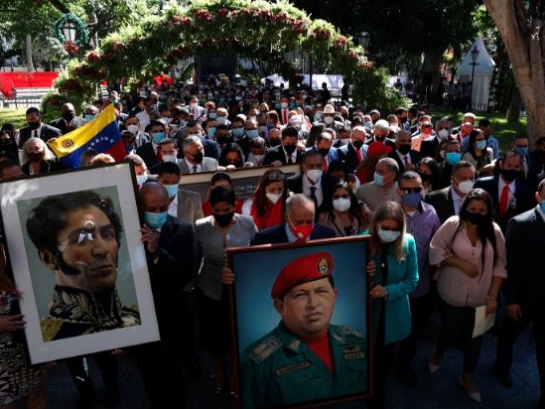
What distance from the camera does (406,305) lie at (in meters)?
4.05

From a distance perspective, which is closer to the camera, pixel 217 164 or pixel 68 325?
pixel 68 325

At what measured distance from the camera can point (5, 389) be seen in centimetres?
351

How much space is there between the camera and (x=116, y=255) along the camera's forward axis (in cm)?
338

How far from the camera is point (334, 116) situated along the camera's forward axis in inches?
468

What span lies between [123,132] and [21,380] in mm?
6366

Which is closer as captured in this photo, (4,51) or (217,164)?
(217,164)

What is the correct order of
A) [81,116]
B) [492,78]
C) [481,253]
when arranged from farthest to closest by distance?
[492,78] → [81,116] → [481,253]

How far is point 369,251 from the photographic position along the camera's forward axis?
3.60 meters

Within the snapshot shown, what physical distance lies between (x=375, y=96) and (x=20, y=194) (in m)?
13.3

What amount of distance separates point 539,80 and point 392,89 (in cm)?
472

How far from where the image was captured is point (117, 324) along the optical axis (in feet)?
11.3

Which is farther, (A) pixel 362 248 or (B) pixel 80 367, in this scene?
(B) pixel 80 367

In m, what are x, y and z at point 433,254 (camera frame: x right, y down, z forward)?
(1.40, 0.44, 4.46)

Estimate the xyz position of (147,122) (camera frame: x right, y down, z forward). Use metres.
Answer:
(-2.86, -1.87, 12.16)

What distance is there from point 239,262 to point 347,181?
3160 mm

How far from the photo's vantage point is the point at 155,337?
3510 mm

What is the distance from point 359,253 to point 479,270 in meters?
1.33

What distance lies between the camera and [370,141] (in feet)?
28.7

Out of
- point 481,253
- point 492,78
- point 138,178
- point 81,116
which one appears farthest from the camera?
point 492,78

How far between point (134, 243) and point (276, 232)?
1062mm

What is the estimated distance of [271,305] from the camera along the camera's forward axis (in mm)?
3547

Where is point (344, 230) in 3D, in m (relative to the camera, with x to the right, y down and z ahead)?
(0.68, 0.25, 4.82)
